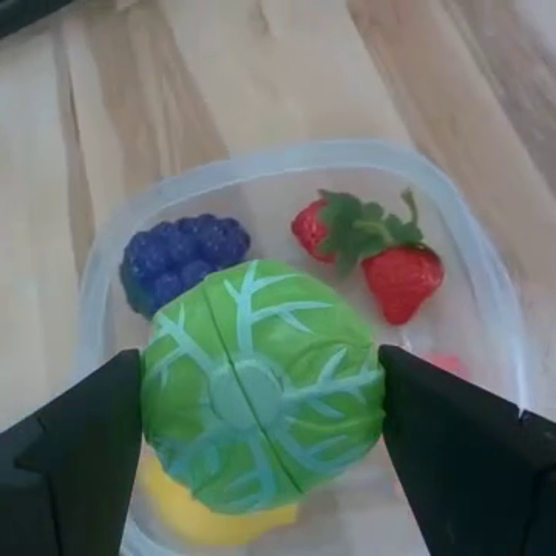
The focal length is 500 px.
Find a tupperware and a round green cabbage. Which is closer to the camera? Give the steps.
Tupperware: at (257, 187), depth ≈ 26.4 cm
Round green cabbage: at (263, 380), depth ≈ 8.8 cm
Comparison: 8.8 < 26.4
Answer: round green cabbage
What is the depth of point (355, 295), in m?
0.229
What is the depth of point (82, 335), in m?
0.272
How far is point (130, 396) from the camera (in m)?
0.091
